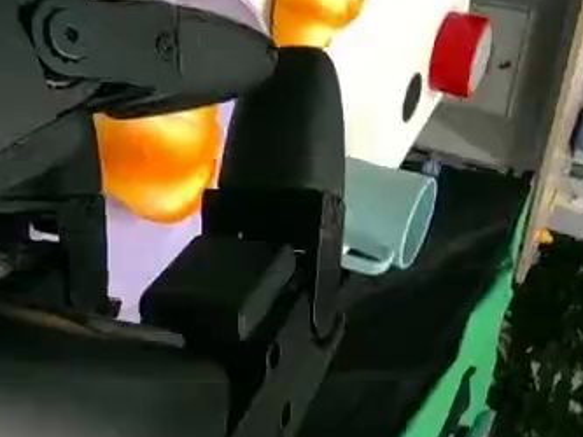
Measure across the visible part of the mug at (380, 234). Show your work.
True size ≈ 8.8 cm
Opposite edges: (372, 275), (393, 170)
Size in pixels = √((393 − 372)² + (275 − 170)²) = 107 px
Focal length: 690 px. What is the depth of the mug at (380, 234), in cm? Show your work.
Depth = focal length × true size / size in pixels = 690 × 8.8 / 107 = 56.7 cm
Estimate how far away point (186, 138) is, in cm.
31.9
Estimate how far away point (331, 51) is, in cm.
53.9
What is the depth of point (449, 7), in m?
0.784
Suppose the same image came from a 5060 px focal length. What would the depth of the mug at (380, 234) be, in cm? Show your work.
Depth = focal length × true size / size in pixels = 5060 × 8.8 / 107 = 416.1 cm
